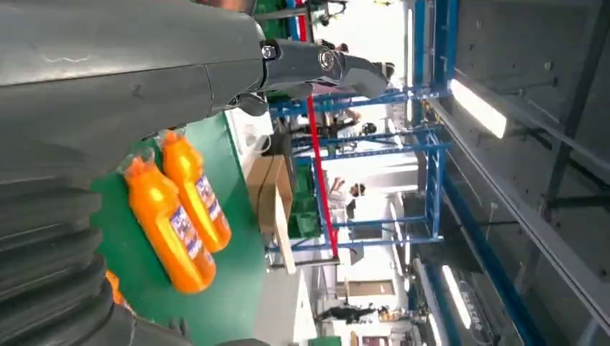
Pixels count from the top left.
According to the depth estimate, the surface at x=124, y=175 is 48.5 centimetres from the camera.
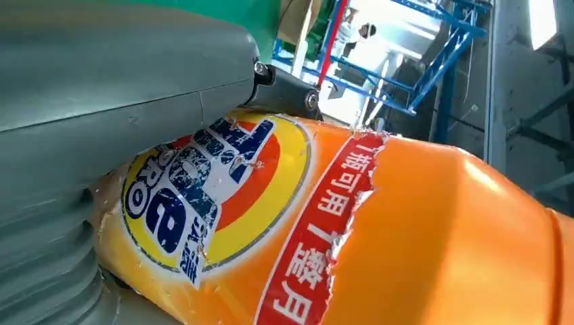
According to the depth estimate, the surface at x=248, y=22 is 77.2 centimetres from the camera.
